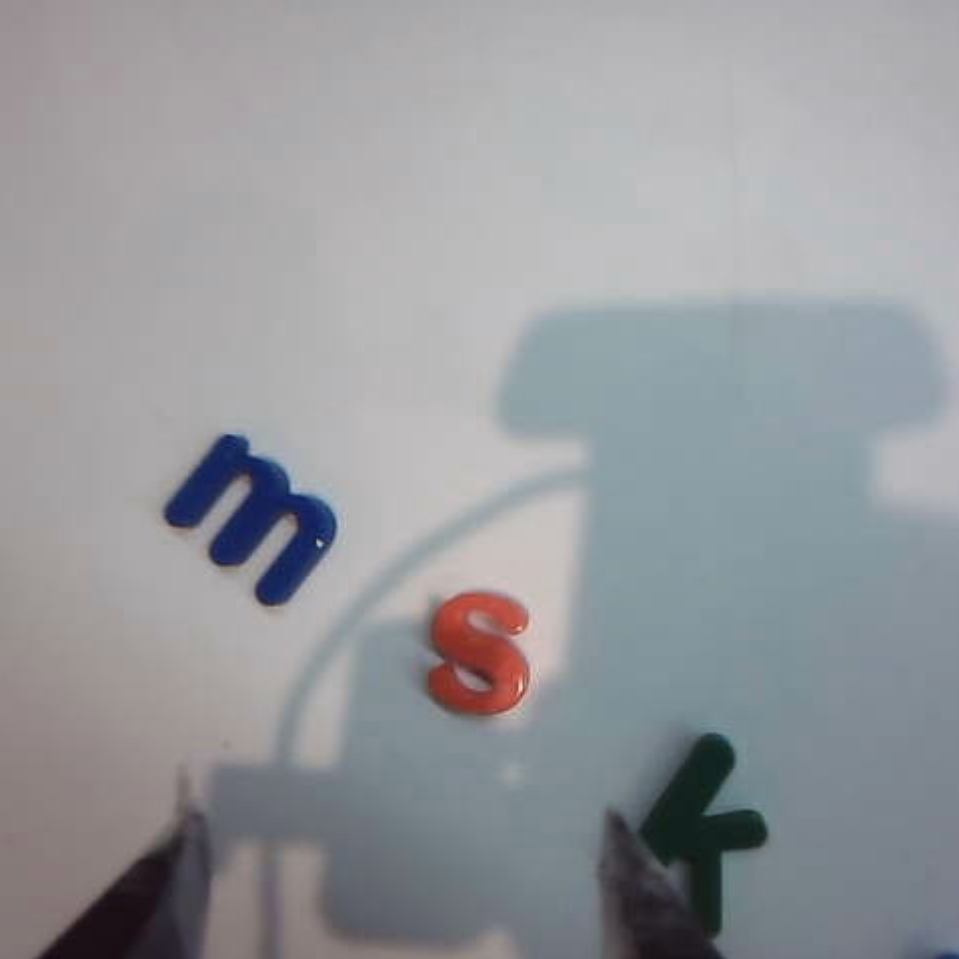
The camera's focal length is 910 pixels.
Longest side of the red letter — how long? Round it.

2 centimetres

Before the grasp: does the red letter fit within a 4 centimetres grip aperture?
a) Yes b) No

a

